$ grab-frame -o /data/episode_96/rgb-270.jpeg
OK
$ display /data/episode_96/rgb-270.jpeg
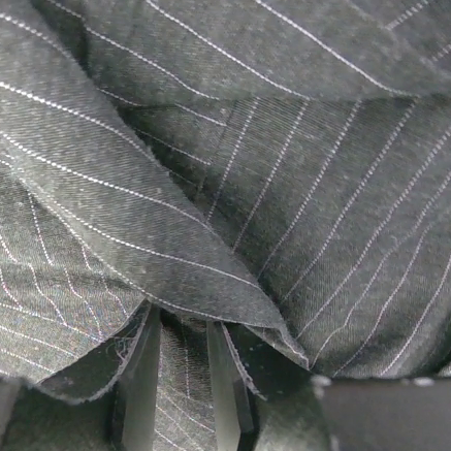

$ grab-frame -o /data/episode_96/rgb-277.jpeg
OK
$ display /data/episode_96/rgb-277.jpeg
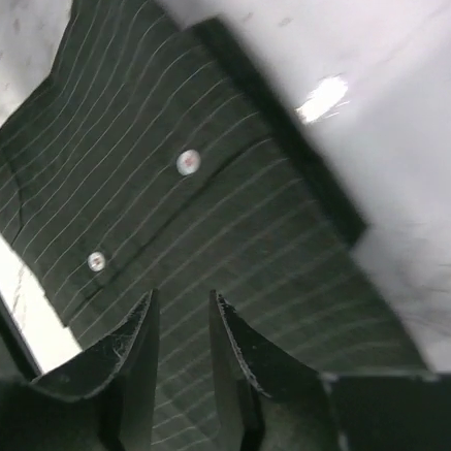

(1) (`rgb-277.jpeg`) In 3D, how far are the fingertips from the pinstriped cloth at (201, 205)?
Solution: 73 millimeters, roughly.
